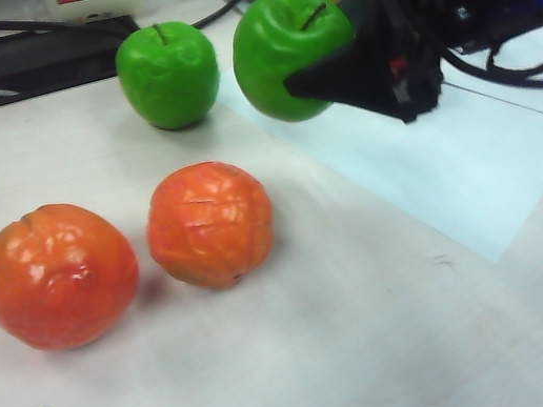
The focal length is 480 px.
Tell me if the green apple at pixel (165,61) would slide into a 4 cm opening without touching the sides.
nope

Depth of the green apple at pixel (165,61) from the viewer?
35.2 cm

